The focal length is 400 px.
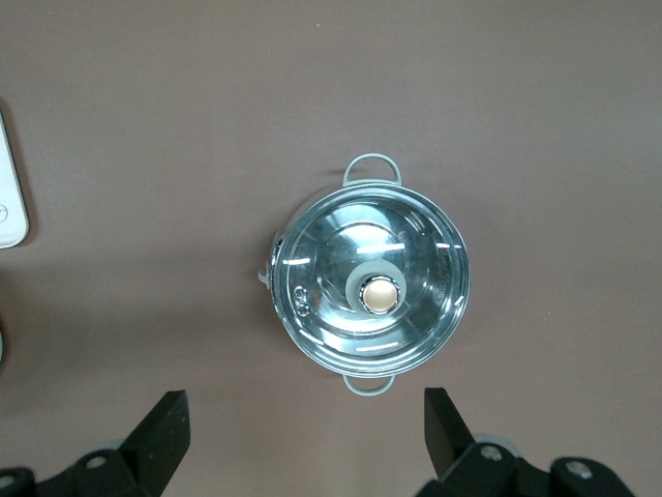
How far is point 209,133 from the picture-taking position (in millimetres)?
577

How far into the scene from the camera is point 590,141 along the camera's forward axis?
611 mm

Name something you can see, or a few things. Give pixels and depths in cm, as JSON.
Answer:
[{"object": "pot", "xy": [367, 280], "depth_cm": 44.5}]

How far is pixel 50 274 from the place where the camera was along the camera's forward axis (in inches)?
23.31

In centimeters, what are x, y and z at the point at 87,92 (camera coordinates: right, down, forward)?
(-34.8, -22.2, 56.0)

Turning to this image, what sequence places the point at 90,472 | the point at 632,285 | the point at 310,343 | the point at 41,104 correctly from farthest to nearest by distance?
the point at 632,285, the point at 41,104, the point at 310,343, the point at 90,472

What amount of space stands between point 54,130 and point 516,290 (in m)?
0.733

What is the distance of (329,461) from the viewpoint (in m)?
0.662

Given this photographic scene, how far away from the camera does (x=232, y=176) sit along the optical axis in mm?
588

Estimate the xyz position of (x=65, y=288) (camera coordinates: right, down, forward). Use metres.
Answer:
(-0.403, 0.057, 0.596)

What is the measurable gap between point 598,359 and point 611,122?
38.4cm

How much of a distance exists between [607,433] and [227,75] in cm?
85.1

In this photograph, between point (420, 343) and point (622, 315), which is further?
point (622, 315)

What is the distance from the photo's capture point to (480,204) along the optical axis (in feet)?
2.020

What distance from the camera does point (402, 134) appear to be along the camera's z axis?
1.949ft

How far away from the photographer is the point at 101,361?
615mm

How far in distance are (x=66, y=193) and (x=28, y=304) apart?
181 mm
